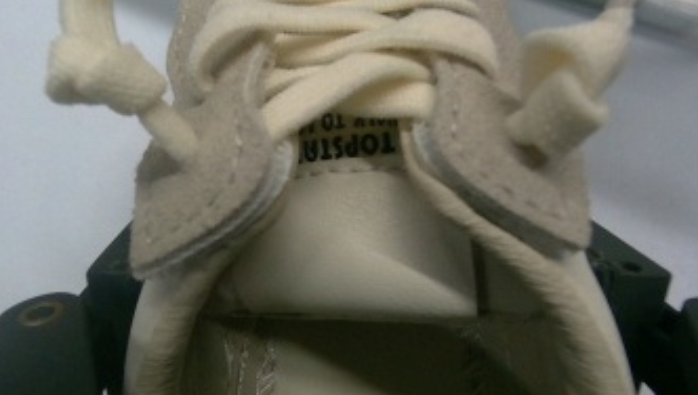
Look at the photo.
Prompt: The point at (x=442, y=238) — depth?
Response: 6.2 centimeters

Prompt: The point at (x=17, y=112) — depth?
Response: 13.7 centimeters

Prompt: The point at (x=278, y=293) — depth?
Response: 6.3 centimeters

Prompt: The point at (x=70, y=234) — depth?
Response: 12.4 centimeters

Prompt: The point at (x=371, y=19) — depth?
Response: 6.5 centimeters

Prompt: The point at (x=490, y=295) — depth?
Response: 6.4 centimeters

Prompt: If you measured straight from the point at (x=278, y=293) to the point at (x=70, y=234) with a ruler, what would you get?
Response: 9.2 centimeters

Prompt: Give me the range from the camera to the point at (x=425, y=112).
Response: 6.1 centimeters

